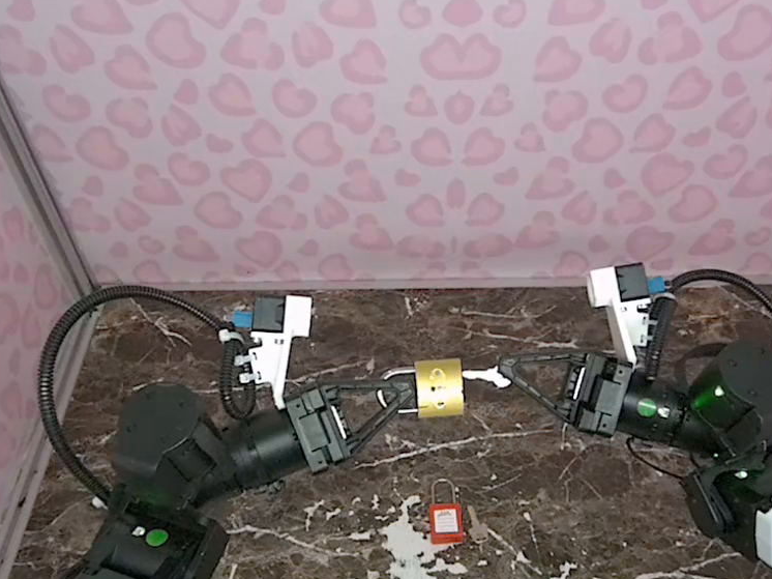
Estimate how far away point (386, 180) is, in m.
1.122
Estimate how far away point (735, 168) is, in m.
1.108
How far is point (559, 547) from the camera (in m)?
0.948
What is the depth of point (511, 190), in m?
1.134
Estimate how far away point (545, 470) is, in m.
1.015
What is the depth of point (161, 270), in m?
1.256
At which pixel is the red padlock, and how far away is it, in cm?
(449, 522), 94.9 cm
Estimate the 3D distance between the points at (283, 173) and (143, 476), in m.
0.684
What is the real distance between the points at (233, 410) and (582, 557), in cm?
53.0
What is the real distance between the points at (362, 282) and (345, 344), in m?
0.144
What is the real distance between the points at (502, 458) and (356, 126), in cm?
49.0
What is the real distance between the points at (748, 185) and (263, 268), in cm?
75.0
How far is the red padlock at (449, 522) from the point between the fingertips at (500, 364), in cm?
33.8
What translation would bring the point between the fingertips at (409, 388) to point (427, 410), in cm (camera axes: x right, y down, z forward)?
1.5, 1.8, -0.2
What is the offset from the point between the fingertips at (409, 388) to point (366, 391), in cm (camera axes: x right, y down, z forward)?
-3.4, 0.1, -1.8
